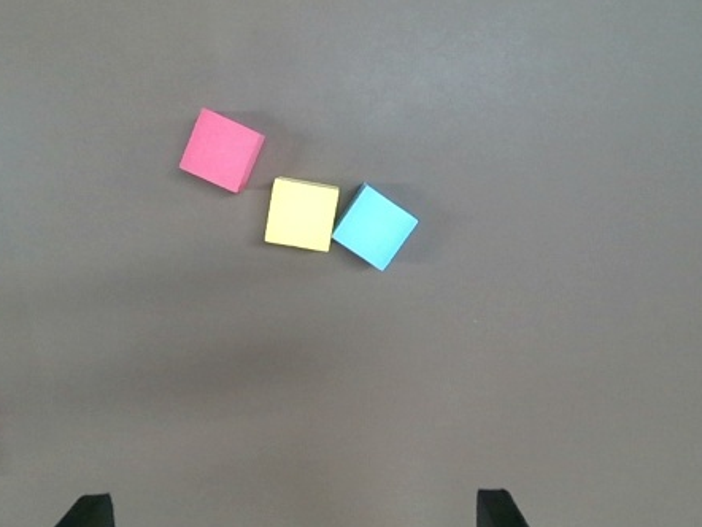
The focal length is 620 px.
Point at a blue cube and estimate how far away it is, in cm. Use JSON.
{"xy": [374, 229], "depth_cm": 58.6}
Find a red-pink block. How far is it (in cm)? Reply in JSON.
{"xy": [223, 150], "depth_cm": 57.0}
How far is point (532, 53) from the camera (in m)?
0.60
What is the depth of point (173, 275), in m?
0.65
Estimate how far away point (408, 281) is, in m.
0.65
